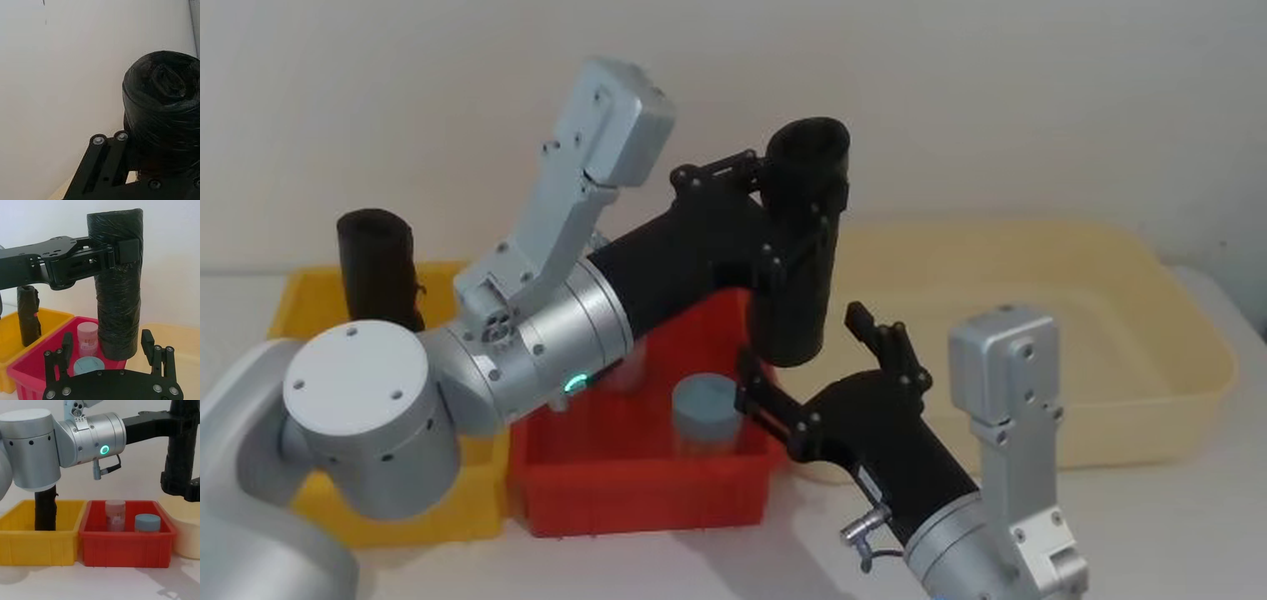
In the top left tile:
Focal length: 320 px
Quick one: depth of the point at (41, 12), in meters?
0.415 meters
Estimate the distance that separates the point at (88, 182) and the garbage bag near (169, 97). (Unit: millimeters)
53 millimeters
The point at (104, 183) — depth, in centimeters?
14.5 centimeters
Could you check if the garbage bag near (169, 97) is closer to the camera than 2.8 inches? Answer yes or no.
No
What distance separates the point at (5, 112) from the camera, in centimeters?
42.2 centimeters
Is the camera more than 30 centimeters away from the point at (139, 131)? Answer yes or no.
No
